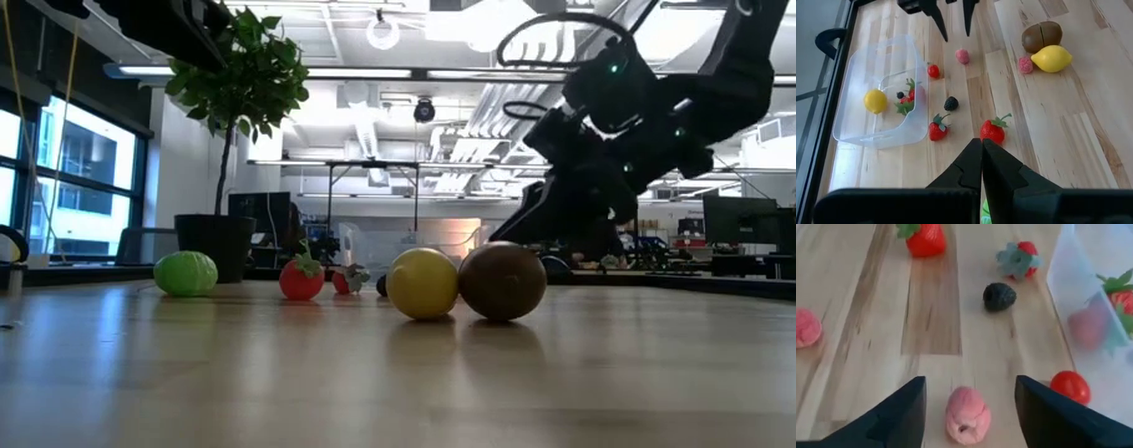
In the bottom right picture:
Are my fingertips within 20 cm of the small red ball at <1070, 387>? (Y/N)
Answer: Y
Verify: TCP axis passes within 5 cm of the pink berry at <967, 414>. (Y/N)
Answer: Y
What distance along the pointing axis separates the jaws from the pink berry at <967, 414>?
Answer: 18 mm
